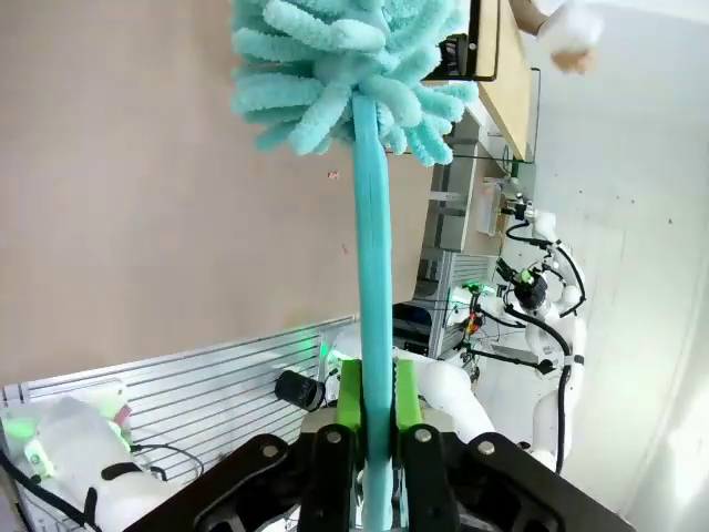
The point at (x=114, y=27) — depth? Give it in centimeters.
33.5 cm.
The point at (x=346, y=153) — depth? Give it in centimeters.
82.0 cm.
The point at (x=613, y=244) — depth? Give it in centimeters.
302.8 cm.
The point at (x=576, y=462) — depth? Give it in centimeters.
324.4 cm.
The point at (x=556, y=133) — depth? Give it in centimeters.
321.6 cm.
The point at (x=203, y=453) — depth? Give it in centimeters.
79.4 cm.
